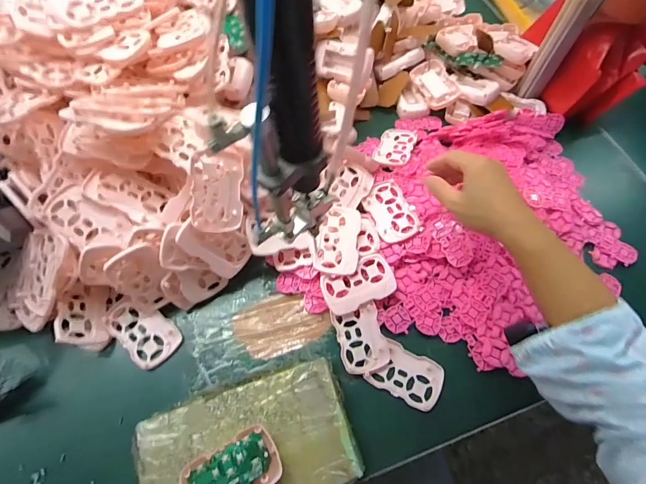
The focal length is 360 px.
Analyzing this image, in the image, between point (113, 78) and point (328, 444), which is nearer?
point (328, 444)

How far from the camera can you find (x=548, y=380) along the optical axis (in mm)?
324

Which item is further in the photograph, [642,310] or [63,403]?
[642,310]

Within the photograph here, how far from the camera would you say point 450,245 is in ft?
1.502

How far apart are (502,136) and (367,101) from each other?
22.1 cm

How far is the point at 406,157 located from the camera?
534 mm

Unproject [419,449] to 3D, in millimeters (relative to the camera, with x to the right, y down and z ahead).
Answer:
(103, 222, 385)

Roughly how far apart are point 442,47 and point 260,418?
2.071 ft

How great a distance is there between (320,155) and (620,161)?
597mm

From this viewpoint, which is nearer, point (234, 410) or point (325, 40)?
point (234, 410)

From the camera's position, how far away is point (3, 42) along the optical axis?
414 mm

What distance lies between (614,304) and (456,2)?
678 mm

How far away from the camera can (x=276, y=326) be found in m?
0.445

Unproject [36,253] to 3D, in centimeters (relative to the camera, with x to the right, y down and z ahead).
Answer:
(-30.9, 1.2, 40.6)

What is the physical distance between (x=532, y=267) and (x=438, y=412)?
0.626 ft

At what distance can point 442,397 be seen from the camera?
15.85 inches

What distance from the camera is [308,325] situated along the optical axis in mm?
445

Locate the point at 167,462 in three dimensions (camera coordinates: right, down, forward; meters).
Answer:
(-0.151, 0.216, 0.363)

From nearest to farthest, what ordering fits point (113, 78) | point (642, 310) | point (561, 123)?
point (113, 78) → point (642, 310) → point (561, 123)

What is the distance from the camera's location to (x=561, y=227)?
0.485 metres

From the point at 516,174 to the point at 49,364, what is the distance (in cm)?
64.1

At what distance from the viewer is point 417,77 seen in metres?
0.604

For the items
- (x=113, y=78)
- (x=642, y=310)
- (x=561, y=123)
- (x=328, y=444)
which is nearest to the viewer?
(x=328, y=444)
